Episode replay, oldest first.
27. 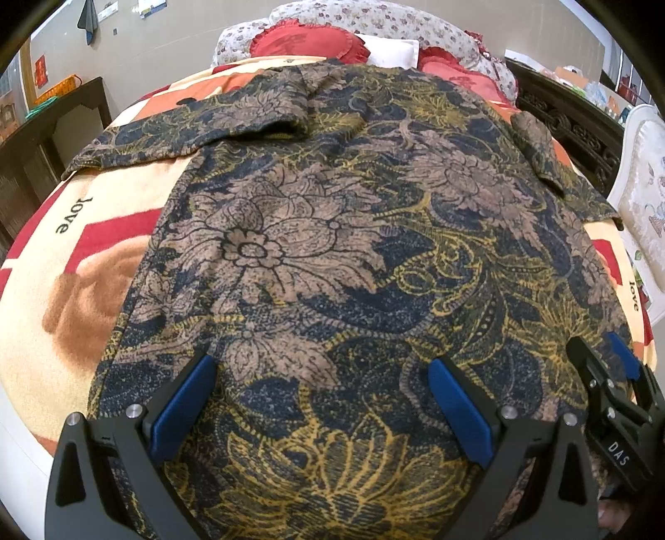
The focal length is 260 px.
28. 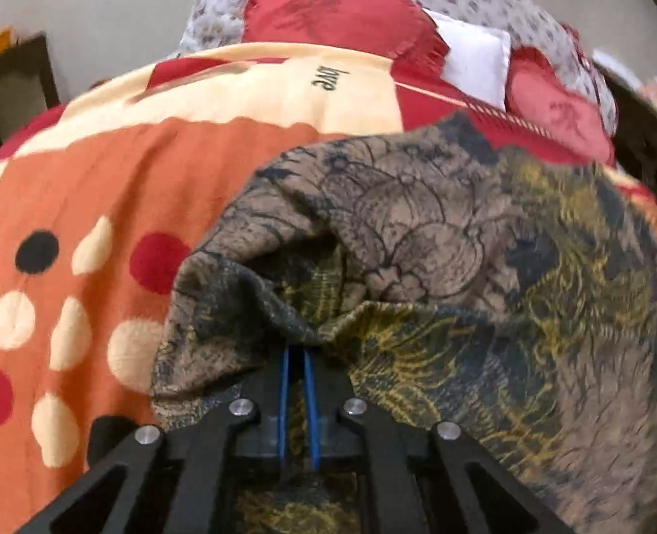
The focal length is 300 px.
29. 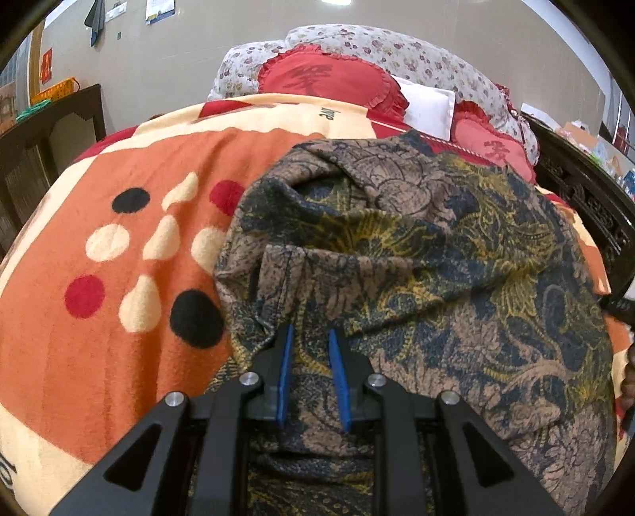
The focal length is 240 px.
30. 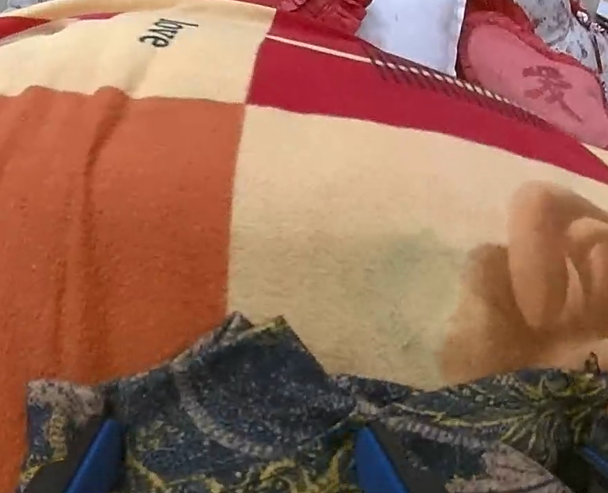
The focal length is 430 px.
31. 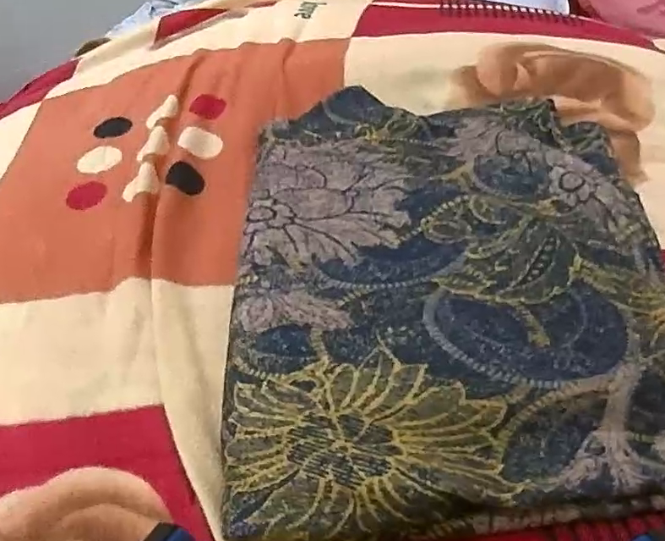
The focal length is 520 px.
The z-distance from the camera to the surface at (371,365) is 199 millimeters.
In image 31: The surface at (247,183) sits 348 millimeters from the camera.
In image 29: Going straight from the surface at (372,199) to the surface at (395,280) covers 50 millimeters.
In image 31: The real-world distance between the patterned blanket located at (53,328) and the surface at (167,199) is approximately 108 millimeters.
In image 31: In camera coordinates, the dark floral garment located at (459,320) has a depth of 207 millimeters.
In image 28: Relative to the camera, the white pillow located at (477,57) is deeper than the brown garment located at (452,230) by 350 millimeters.
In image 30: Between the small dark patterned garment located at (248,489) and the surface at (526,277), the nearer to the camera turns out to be the small dark patterned garment located at (248,489).
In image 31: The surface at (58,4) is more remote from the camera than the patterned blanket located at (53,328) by 986 millimeters.
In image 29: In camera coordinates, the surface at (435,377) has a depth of 100 millimeters.
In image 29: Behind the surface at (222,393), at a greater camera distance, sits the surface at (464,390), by 22 millimeters.
